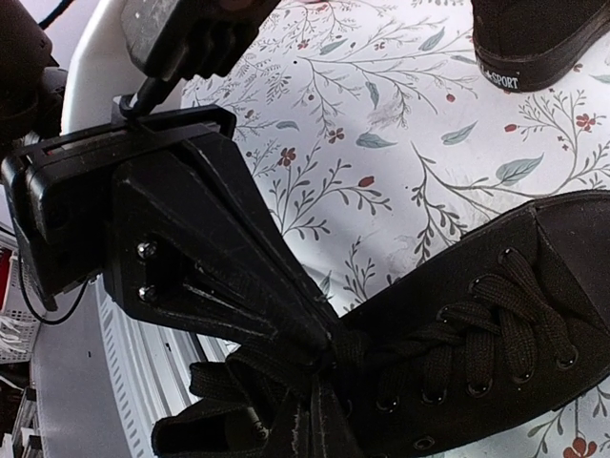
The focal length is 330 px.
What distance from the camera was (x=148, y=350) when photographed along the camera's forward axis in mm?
270

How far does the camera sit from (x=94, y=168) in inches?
2.94

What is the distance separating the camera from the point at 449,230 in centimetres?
16.6

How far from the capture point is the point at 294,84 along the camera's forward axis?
303 mm

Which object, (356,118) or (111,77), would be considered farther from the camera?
(356,118)

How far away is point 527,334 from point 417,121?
0.523ft

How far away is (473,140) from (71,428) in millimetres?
565

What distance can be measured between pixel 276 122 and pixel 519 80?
209mm

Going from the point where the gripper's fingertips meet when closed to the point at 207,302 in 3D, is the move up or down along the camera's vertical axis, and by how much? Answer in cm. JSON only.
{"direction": "up", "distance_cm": 2.6}

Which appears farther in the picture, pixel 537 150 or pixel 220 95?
pixel 220 95

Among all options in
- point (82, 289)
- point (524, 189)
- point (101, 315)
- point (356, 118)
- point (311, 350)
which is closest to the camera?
point (311, 350)

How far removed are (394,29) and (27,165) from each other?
0.298 m

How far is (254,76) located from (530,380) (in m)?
0.386

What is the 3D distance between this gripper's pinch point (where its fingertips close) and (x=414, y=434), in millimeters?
44

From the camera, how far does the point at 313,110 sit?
0.883 ft

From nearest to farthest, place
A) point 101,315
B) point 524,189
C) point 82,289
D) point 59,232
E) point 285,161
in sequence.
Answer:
point 59,232
point 524,189
point 285,161
point 101,315
point 82,289

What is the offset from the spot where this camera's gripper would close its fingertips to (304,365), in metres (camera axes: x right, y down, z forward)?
(-0.002, -0.009, 0.002)

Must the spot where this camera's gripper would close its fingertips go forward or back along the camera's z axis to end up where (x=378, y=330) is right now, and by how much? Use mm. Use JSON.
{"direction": "forward", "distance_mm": 38}

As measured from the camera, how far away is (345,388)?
0.329ft

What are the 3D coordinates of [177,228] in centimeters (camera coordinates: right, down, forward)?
(-3.5, 0.0, 8.3)

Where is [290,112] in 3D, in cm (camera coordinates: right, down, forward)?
(-1.5, -10.6, 28.7)

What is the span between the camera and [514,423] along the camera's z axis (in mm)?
87

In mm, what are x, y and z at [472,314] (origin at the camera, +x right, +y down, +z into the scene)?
(59, 31, 103)

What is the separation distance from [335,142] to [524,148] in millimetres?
135

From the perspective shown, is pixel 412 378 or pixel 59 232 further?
pixel 412 378

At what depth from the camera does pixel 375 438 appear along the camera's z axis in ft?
0.335

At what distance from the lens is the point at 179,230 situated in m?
0.083
